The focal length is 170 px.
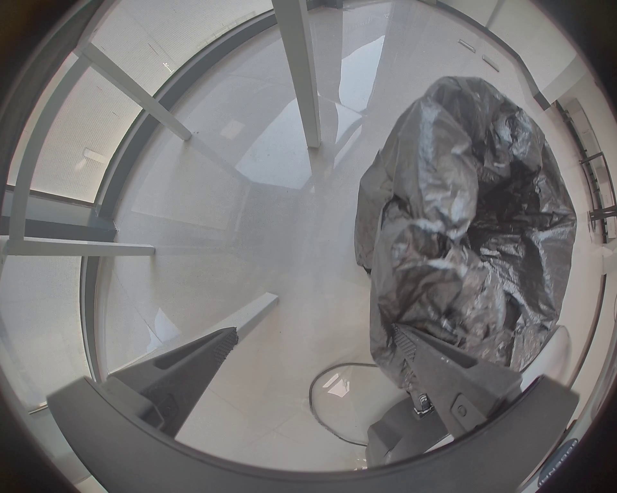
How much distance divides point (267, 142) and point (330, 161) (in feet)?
0.490

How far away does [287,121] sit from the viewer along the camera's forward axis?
12.74 inches

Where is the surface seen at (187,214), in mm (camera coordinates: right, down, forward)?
(-292, -79, 340)

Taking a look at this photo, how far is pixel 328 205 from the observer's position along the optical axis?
0.309 m

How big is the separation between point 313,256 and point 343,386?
0.294 m

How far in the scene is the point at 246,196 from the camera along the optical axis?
1.068 ft

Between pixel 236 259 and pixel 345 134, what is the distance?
1.147 feet

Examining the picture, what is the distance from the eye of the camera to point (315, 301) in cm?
30.6

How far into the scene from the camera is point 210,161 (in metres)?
0.339

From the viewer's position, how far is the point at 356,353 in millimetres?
294

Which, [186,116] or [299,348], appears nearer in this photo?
[299,348]

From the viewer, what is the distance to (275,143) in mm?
324

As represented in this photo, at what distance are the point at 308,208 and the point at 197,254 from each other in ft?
0.883

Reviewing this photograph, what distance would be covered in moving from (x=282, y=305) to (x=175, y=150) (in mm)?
515

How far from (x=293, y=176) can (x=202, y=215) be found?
0.223 m

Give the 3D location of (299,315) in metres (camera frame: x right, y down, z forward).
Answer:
(-0.019, 0.132, 0.308)

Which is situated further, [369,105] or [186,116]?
[186,116]

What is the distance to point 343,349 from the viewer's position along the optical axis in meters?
0.297

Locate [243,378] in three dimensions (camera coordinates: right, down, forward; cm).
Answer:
(-15.9, 31.3, 31.7)

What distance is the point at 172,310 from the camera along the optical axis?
1.111 feet
